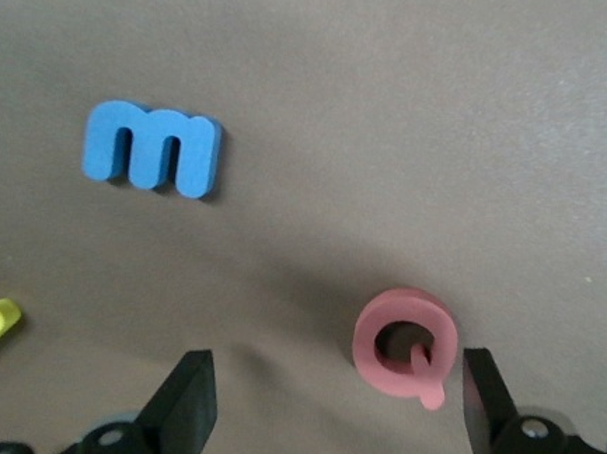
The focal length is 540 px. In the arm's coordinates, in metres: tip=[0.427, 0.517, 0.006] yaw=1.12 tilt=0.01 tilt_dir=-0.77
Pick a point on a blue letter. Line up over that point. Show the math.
Blue letter: pixel (154, 128)
Where the gripper would land: (340, 351)
Gap right in the image ≈ -0.051 m
Gap up in the image ≈ 0.072 m
Image right, in the arm's axes = (cos(yaw), sin(yaw)) = (cos(1.12), sin(1.12)) = (0.436, 0.900)
Image up, in the arm's axes = (-sin(yaw), cos(yaw)) = (-0.900, 0.436)
Move = gap right × image right + gap up × image up = -0.051 × (0.436, 0.900) + 0.072 × (-0.900, 0.436) = (-0.087, -0.015) m
Target = tip + move = (0.427, 0.517) + (-0.087, -0.015) = (0.340, 0.502) m
Distance to move = √((-0.087)² + (-0.015)²) = 0.088 m
Lined up before the move (within 0.02 m)? 0.088 ≥ 0.02, so no
